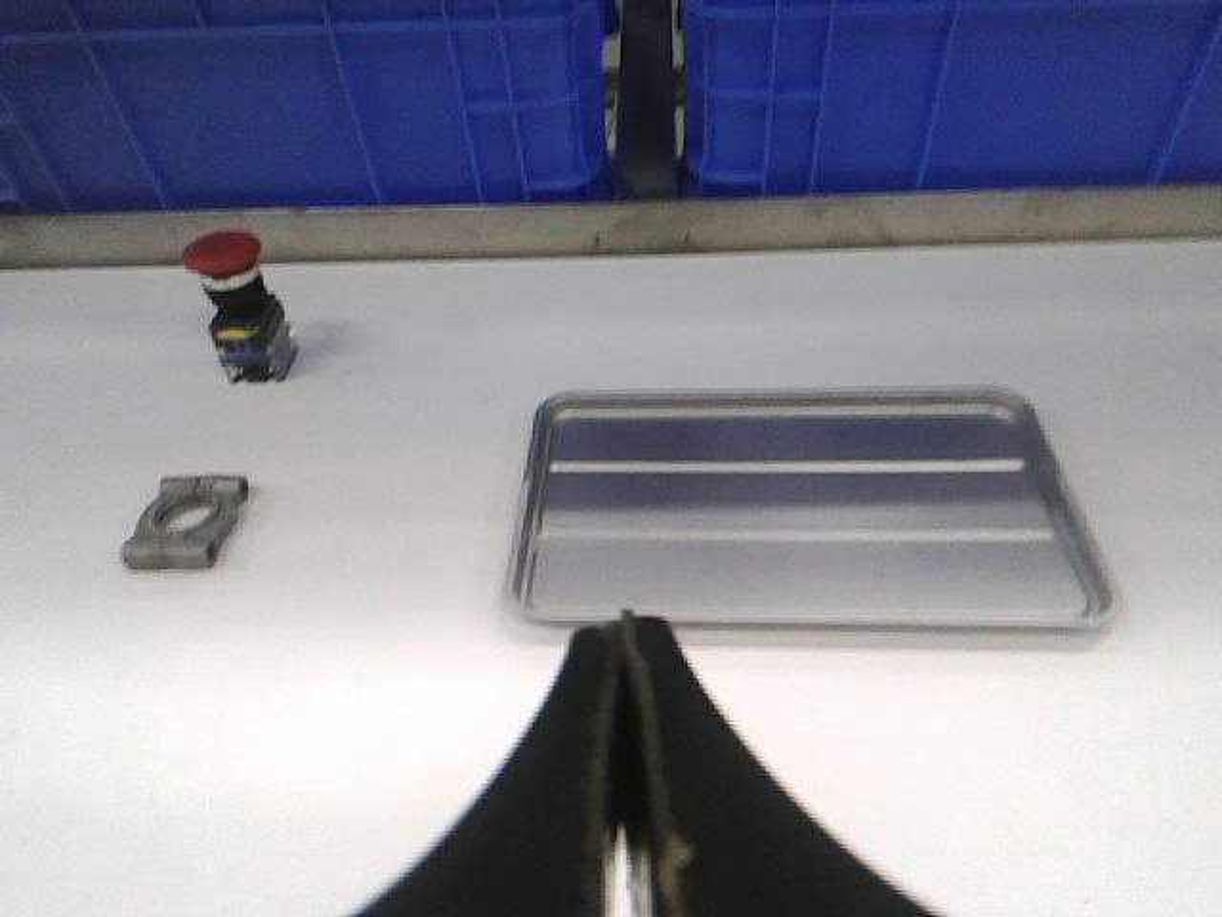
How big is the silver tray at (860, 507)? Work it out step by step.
True size: about 23.0 cm
Edge pixels: (522, 503), (1074, 509)
Size in the image = sqrt((1074 - 522)^2 + (509 - 503)^2) = 552 px
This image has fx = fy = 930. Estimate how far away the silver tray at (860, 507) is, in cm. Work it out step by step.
Distance = focal length * true size / size in the image = 930 * 23.0 / 552 = 38.8 cm
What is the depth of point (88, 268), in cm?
60.4
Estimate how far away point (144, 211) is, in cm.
59.3
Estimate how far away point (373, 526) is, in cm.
41.5
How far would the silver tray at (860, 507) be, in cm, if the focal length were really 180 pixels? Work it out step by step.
Distance = focal length * true size / size in the image = 180 * 23.0 / 552 = 7.5 cm
